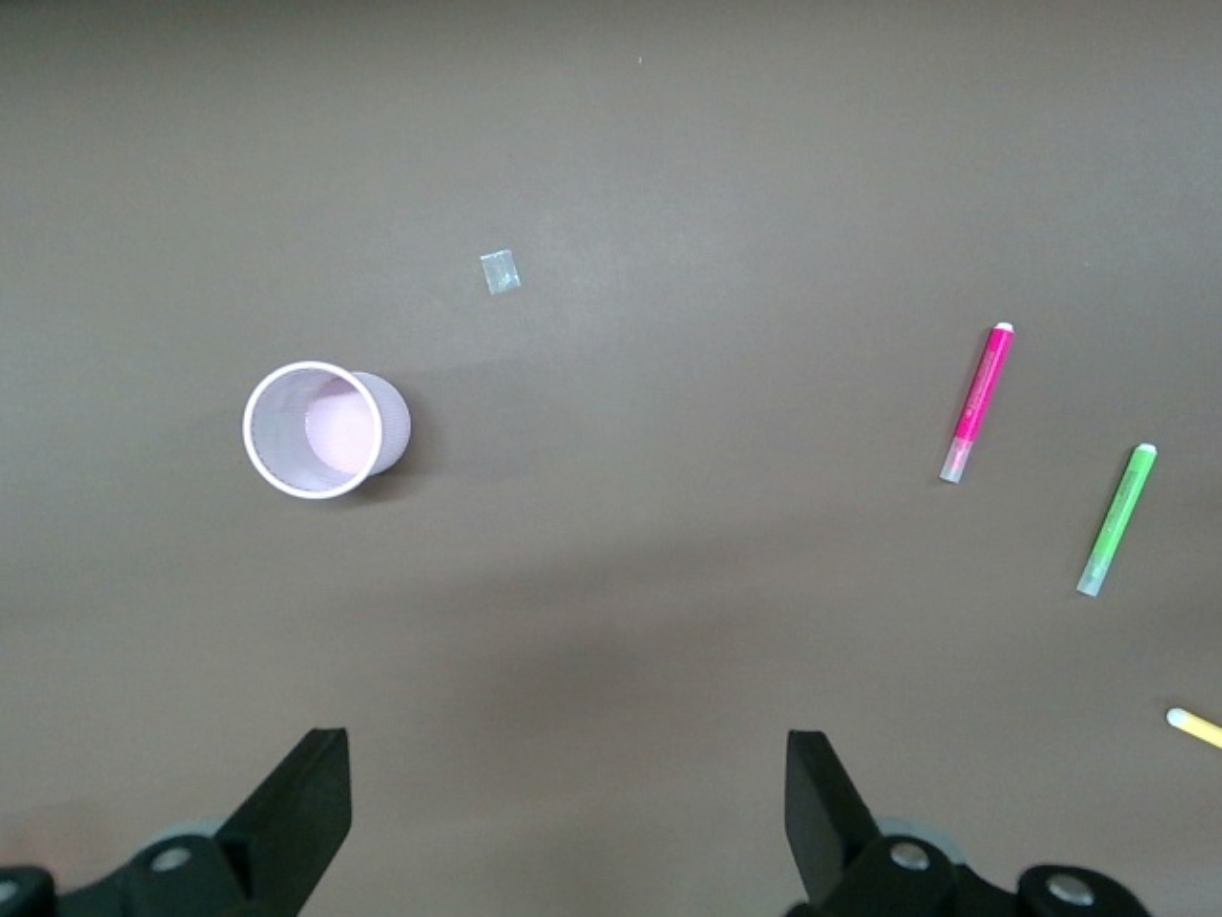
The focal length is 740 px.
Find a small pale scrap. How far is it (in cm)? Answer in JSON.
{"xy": [503, 277], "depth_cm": 56.5}
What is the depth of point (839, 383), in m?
0.586
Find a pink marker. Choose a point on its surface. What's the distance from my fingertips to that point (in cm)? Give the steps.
Where the fingertips would meet: pixel (570, 746), depth ≈ 16.4 cm
Pink marker: pixel (995, 354), depth ≈ 58.4 cm
Ahead = object depth − fingertip depth = 58.4 − 16.4 = 42.0 cm
Right of the fingertips ≈ 31.1 cm
Down from the fingertips ≈ -15.1 cm
Total distance = √(ahead² + right² + down²) = √(42.0² + 31.1² + (-15.1)²) = 54.4 cm
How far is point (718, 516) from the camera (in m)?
0.594
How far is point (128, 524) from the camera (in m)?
0.575
